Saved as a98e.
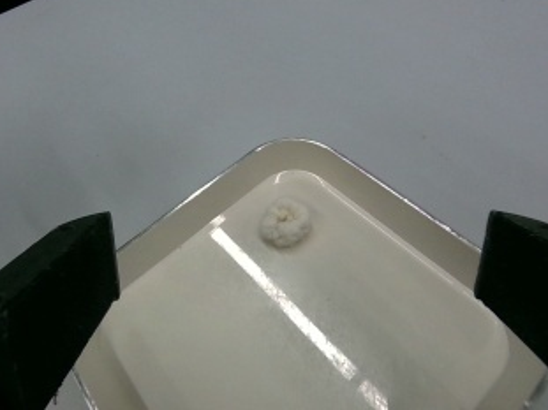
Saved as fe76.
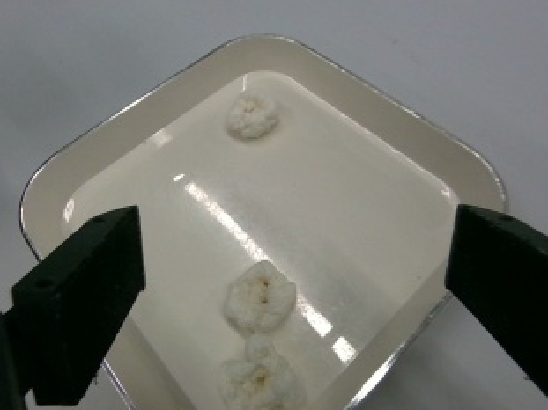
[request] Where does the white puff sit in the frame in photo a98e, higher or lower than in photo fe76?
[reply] higher
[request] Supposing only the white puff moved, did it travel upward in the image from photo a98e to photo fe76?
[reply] no
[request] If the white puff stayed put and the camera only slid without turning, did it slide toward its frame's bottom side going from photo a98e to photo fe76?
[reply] no
